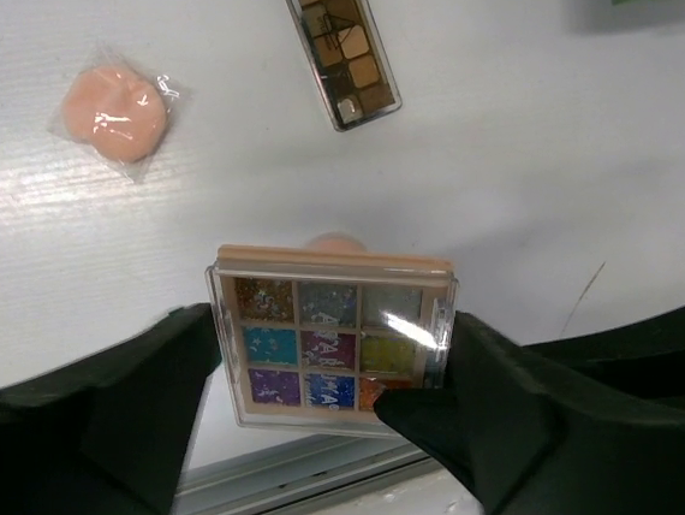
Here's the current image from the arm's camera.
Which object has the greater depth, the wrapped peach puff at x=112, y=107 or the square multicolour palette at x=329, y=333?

the wrapped peach puff

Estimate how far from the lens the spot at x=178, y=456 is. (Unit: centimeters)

roughly 11.8cm

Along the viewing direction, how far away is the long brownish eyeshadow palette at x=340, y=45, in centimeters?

roughly 33.1cm

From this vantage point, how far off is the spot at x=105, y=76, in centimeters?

roughly 29.1cm

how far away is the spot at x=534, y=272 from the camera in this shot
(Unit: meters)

roughly 0.410m

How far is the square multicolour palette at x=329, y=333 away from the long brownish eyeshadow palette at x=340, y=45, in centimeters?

roughly 25.3cm

